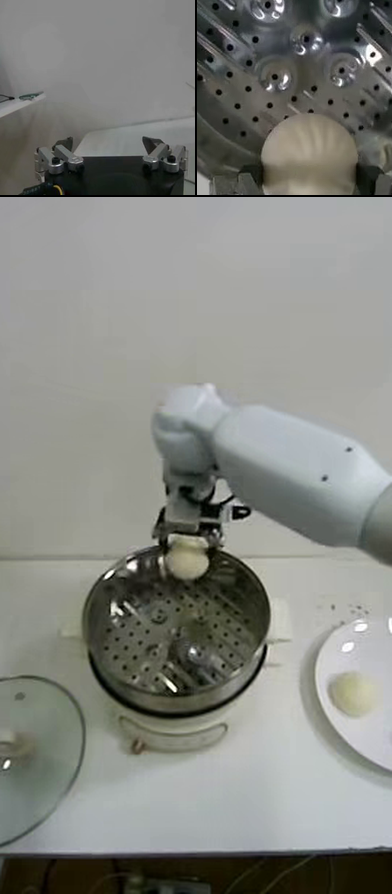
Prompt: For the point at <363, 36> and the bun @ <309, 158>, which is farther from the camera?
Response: the point at <363, 36>

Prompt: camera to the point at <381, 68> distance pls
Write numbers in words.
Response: thirty-one centimetres

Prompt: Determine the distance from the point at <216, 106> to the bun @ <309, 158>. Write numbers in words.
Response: fourteen centimetres

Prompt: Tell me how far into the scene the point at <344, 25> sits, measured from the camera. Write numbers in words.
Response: thirty centimetres

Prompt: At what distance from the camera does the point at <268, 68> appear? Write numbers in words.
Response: thirty-one centimetres

